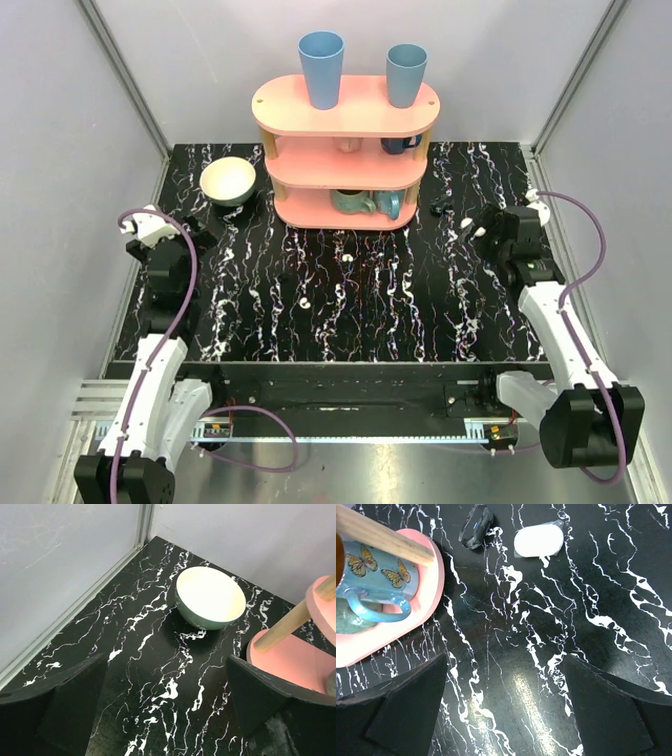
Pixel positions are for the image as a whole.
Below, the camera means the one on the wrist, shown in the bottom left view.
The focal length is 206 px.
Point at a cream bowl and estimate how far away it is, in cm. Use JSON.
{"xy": [210, 598], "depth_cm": 48.2}
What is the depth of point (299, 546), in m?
0.489
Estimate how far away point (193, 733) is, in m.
0.341
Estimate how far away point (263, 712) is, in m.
0.092
